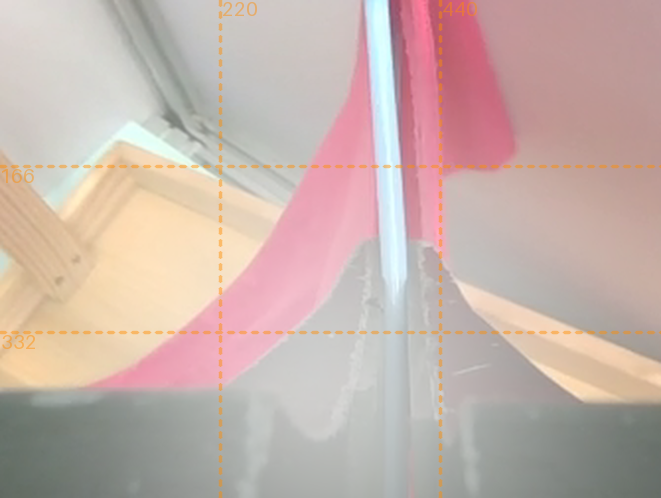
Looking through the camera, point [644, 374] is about 508 mm away.
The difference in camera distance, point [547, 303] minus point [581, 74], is 227 mm.
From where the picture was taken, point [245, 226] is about 666 mm away.
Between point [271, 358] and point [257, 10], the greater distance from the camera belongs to point [257, 10].
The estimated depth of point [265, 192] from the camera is 750 mm.
